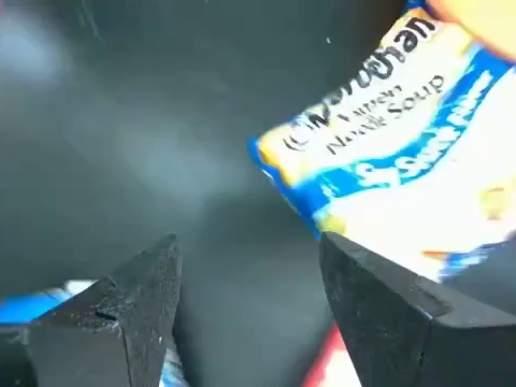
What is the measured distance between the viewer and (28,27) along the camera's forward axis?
220mm

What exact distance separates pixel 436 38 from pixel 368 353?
143 millimetres

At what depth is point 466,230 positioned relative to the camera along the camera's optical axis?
15.5 cm

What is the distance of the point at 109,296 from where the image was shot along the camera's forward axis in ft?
0.214

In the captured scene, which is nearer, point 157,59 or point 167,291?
point 167,291

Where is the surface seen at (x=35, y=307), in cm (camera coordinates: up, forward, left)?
(-6.4, 19.0, 12.6)

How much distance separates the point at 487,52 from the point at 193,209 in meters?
0.160

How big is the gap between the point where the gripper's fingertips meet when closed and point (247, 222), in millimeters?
93

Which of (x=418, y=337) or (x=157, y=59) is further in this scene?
(x=157, y=59)

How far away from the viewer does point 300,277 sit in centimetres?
19.9

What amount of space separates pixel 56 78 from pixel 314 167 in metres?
0.176

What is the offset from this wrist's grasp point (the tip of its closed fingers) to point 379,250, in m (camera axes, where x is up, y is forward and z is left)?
(-0.005, 0.041, -0.048)

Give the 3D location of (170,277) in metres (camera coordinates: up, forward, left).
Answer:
(-0.021, 0.087, 0.022)

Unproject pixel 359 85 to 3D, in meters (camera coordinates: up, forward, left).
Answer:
(0.051, 0.171, -0.047)

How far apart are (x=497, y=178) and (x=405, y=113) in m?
0.045

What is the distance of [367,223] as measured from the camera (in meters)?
0.152

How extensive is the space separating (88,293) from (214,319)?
0.150 meters

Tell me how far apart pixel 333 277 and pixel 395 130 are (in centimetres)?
9.0

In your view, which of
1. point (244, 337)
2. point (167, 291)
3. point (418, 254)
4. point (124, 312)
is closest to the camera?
point (124, 312)

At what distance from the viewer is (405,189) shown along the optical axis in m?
0.156

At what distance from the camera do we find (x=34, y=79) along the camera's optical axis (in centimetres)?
22.0

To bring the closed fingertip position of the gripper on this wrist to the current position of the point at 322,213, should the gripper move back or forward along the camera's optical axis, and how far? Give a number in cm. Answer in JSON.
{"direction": "forward", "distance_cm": 5.0}

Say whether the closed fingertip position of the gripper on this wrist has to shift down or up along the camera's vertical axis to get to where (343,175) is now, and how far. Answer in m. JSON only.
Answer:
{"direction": "up", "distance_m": 0.026}

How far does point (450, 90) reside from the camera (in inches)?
6.32

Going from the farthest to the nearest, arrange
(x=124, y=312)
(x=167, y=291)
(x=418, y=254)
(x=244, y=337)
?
(x=244, y=337) > (x=418, y=254) > (x=167, y=291) > (x=124, y=312)

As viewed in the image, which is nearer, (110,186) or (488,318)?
(488,318)

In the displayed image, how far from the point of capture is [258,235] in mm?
202
